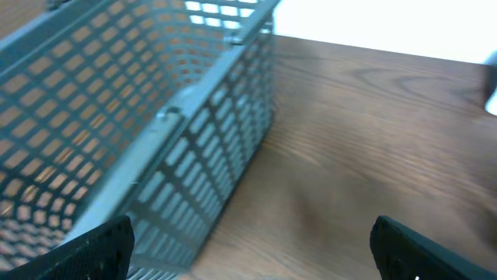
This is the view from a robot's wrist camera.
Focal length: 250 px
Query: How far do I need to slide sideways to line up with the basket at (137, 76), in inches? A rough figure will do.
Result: 8 in left
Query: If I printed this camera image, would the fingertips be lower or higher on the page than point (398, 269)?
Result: higher
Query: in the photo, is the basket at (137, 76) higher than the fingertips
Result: yes
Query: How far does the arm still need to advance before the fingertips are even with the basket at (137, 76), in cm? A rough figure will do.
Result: approximately 39 cm
